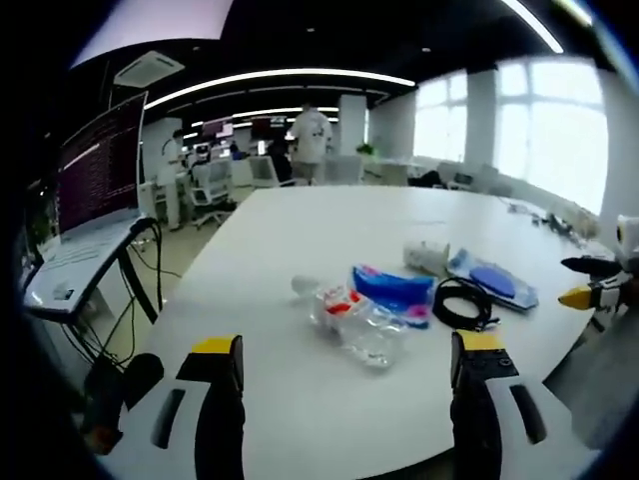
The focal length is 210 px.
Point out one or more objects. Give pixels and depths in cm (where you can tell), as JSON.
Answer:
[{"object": "stand", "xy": [84, 230]}, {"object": "small clear cup", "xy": [423, 255]}, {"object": "blue disc", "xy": [491, 282], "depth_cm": 33.5}, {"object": "crumpled clear plastic bottle", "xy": [349, 324]}, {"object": "white table", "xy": [300, 240], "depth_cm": 51.6}, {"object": "coiled black cable", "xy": [463, 303]}]

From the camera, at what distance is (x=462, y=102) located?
8.130 ft

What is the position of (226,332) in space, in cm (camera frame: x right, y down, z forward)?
(-16.0, 12.0, 24.7)

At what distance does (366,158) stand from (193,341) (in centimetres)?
366.6

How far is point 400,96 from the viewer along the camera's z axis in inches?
172.05

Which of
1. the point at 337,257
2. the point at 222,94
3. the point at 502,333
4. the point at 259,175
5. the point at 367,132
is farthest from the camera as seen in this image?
the point at 367,132

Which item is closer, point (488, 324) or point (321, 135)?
point (488, 324)

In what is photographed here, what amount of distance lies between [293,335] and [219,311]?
0.130 meters

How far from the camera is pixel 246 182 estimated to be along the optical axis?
175.81 inches

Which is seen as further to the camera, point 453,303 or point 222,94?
point 222,94

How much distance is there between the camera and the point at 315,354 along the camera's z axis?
232mm

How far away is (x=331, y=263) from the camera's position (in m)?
0.423

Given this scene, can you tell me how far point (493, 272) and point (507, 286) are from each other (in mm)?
48

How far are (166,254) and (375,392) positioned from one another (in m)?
2.757

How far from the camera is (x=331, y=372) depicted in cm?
21.0

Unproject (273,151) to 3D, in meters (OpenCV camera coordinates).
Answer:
(-0.819, -1.140, 2.291)

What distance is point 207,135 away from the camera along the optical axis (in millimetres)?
2532

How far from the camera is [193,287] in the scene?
1.059 ft
